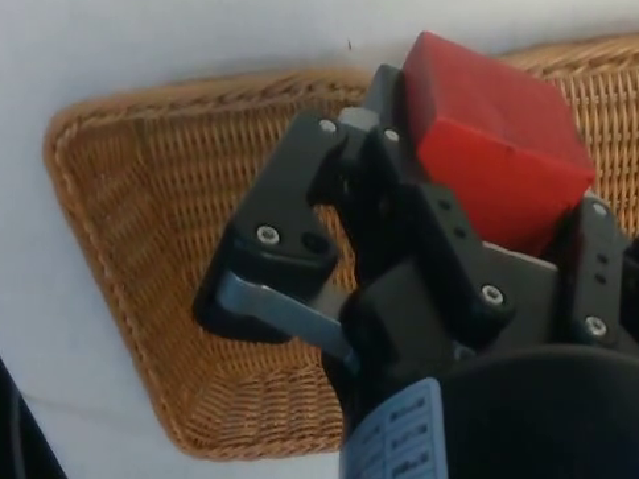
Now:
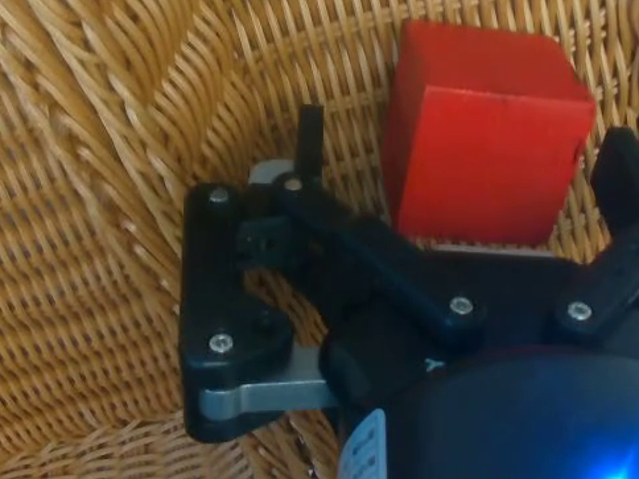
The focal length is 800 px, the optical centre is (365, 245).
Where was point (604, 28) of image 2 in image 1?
out of view
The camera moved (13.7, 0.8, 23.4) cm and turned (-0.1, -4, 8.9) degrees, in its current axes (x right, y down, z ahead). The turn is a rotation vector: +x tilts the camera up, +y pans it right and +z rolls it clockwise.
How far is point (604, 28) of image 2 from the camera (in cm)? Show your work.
Same point in image 1: out of view, so can't triangulate
Depth by eye ≈ 26.6 cm
